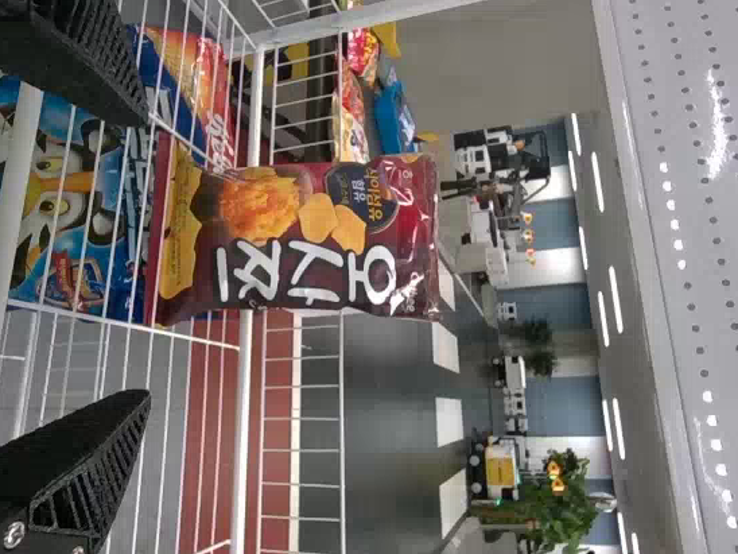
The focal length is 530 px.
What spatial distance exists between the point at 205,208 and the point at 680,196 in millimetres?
366

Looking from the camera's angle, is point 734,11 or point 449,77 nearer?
point 734,11

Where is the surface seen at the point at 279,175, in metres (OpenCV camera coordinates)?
(-0.072, -0.081, 0.422)

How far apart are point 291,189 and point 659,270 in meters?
0.289

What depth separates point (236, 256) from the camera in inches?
15.56

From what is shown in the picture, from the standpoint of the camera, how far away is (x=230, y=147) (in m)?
0.520

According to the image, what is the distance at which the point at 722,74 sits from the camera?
0.421m

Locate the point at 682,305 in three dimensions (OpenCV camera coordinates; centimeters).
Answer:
(23.1, 2.1, 39.5)

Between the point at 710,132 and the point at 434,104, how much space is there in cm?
201.8

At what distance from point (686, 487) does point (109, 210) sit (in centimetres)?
49.5

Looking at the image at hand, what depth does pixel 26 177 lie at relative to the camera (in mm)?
288

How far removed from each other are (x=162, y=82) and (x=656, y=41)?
0.427 m

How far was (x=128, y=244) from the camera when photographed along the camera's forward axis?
459 mm

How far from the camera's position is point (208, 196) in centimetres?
39.7

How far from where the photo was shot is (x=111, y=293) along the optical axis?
452mm

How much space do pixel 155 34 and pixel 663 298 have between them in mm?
478

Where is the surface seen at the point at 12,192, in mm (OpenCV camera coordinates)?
(-193, -46, 279)

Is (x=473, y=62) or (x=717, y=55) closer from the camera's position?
(x=717, y=55)

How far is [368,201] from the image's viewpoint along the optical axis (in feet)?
1.459

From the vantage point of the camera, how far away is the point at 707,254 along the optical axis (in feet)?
1.304

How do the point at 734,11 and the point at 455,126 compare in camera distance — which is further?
the point at 455,126
